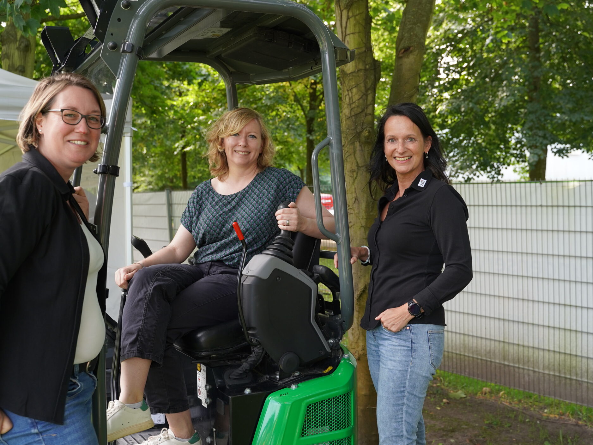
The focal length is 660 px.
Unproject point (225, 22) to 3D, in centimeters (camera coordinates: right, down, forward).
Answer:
(-29, -81, 269)

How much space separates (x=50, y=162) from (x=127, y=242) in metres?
4.80

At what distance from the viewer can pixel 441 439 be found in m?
4.60

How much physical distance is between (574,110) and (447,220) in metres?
12.0

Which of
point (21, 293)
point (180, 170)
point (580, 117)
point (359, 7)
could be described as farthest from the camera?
point (180, 170)

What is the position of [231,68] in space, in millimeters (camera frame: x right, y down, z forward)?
(-338, -800, 3434)

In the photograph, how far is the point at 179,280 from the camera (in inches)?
104

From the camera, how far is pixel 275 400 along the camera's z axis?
2520mm

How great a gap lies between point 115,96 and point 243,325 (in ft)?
3.06

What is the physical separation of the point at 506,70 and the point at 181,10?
12.0 m

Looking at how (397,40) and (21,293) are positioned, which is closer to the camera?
(21,293)

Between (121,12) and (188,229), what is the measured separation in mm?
1135

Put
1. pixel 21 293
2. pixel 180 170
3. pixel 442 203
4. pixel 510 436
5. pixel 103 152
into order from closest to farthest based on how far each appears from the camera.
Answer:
pixel 21 293, pixel 103 152, pixel 442 203, pixel 510 436, pixel 180 170

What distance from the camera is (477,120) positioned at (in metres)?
14.6

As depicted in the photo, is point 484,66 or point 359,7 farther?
point 484,66

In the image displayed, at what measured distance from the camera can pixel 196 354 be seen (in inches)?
101

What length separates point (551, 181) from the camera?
16.4 feet

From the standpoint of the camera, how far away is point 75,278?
169 centimetres

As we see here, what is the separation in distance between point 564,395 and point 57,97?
14.7 ft

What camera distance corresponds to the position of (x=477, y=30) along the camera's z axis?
46.0ft

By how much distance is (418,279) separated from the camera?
8.31 ft

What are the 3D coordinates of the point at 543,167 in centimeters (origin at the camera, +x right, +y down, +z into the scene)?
(545, -122, 1434)
